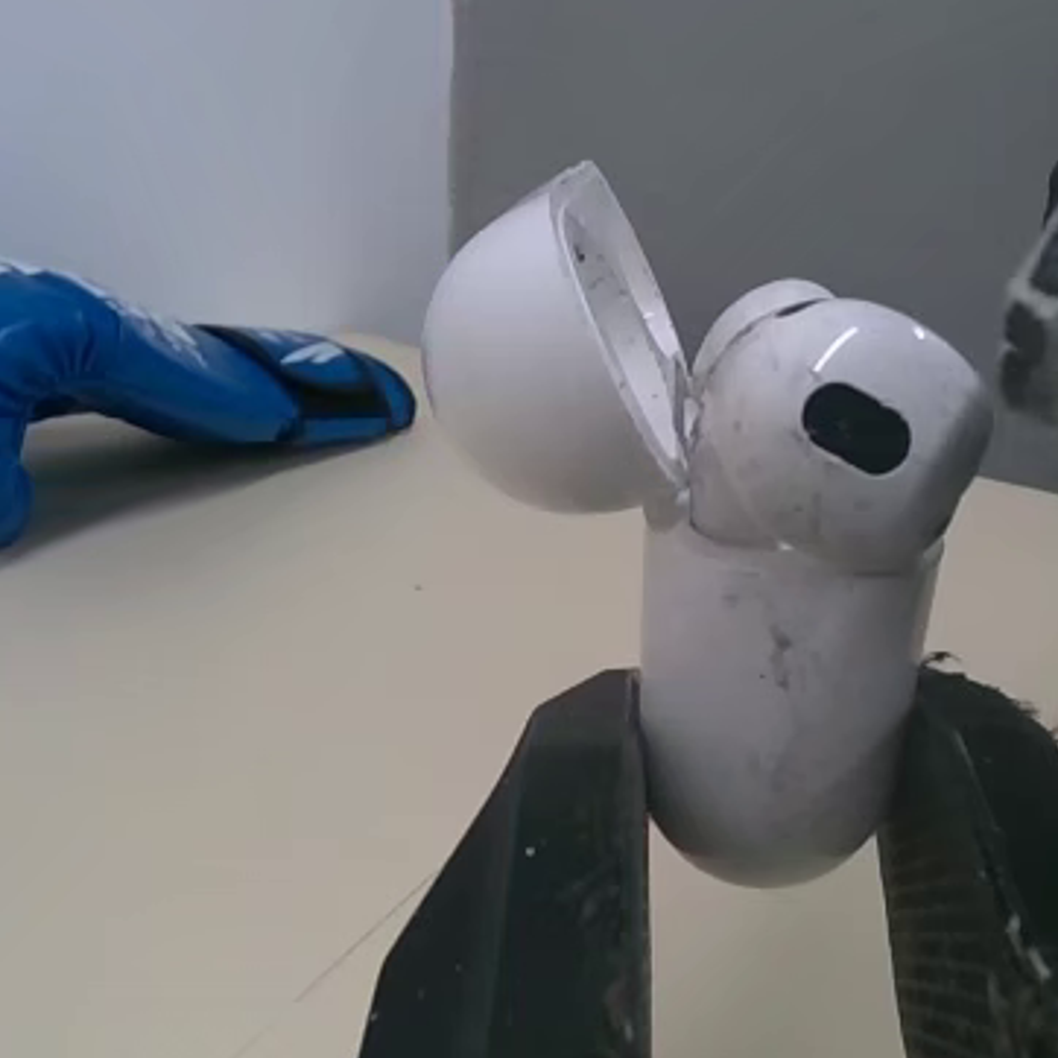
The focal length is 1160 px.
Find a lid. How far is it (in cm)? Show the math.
Location: (553, 343)
Edge pixels: (490, 225), (619, 509)
Size in the image = √((619 − 490)² + (509 − 225)²) = 312 px
True size ≈ 2.0 cm
Depth = focal length × true size / size in the image = 1160 × 2.0 / 312 = 7.4 cm
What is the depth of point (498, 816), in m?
0.070
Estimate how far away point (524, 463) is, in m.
0.072
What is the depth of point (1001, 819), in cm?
6.8
